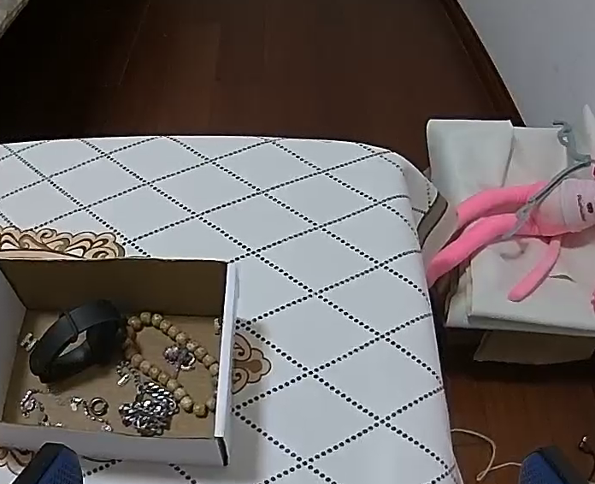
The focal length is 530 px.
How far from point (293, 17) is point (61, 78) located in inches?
27.68

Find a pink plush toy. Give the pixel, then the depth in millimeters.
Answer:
(550, 222), 773 millimeters

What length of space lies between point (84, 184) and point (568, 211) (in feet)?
2.24

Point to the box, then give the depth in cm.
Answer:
[98, 440], 27.7 cm

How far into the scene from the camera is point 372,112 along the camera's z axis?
1261 millimetres

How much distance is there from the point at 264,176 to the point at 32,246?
0.719ft

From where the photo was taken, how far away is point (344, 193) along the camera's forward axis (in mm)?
477

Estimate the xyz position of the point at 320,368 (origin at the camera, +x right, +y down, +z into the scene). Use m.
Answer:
(0.016, 0.091, 0.374)

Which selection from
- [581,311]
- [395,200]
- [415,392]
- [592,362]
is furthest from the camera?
[592,362]

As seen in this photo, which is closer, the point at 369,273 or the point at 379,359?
the point at 379,359

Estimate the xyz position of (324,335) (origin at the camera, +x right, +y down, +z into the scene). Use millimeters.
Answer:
(20, 70, 390)

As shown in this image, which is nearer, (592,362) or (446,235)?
(446,235)

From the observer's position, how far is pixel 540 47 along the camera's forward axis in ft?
3.41

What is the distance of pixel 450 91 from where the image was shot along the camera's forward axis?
1.35m

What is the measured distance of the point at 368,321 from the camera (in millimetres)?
400

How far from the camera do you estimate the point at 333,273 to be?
0.42 metres

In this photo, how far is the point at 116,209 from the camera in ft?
1.48

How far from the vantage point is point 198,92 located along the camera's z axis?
125.8 centimetres

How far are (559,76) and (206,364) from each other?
3.181 ft
